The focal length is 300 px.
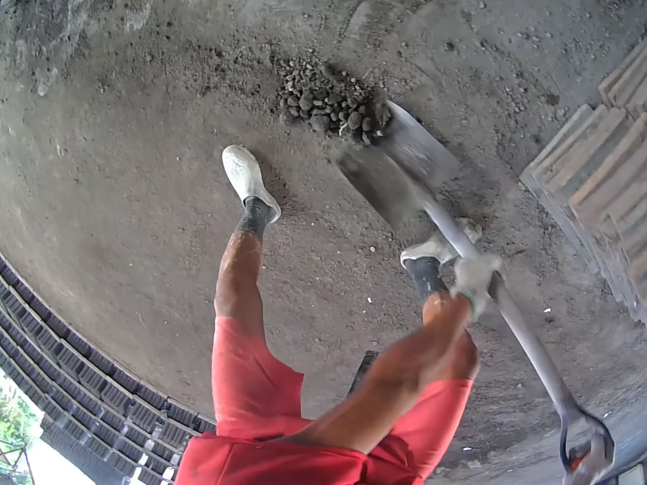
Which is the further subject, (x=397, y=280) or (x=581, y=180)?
(x=397, y=280)

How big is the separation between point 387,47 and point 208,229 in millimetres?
821

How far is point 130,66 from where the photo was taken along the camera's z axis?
74.9cm

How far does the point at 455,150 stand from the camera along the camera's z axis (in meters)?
0.702

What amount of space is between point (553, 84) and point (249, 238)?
0.837 m

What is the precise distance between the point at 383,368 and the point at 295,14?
0.777 metres

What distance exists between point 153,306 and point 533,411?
2.296m

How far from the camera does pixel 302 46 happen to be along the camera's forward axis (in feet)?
2.130

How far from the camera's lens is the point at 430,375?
1.173 feet

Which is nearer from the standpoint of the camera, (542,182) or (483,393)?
(542,182)

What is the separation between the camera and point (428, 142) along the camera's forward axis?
664 millimetres

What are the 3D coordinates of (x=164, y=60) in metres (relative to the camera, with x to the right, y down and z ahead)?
(-0.497, -0.562, 0.719)

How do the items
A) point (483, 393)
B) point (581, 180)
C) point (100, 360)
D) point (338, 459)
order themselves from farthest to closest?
point (100, 360)
point (483, 393)
point (581, 180)
point (338, 459)

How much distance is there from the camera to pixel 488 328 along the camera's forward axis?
995 millimetres

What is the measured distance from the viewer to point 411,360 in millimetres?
351

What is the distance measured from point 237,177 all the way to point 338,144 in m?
0.294

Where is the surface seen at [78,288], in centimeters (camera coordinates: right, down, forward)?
(-166.2, 31.2, 152.9)

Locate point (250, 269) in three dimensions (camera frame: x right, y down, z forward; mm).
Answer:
(-143, 53, 580)

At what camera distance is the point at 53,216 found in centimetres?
119.8

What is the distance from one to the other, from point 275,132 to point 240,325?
21.02 inches

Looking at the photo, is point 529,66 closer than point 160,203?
Yes

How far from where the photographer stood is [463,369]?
0.448 metres

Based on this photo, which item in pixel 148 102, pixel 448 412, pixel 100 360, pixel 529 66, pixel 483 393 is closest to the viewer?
pixel 448 412
